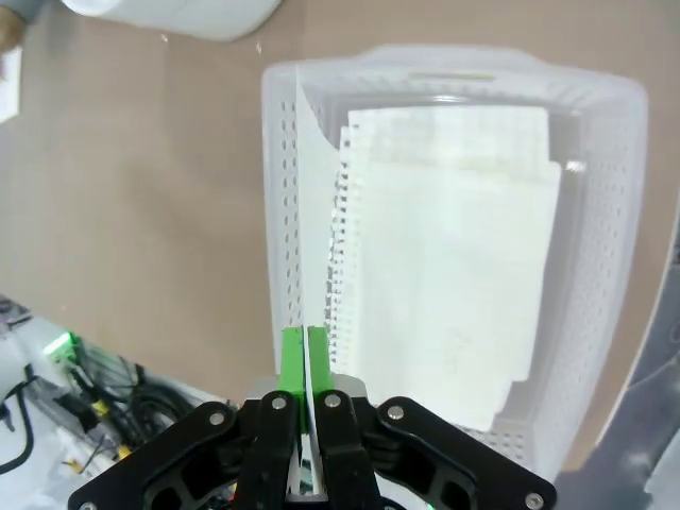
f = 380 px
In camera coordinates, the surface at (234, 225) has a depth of 33.0 cm.
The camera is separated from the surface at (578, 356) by 22.2 cm.
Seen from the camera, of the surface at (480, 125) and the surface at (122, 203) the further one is the surface at (122, 203).
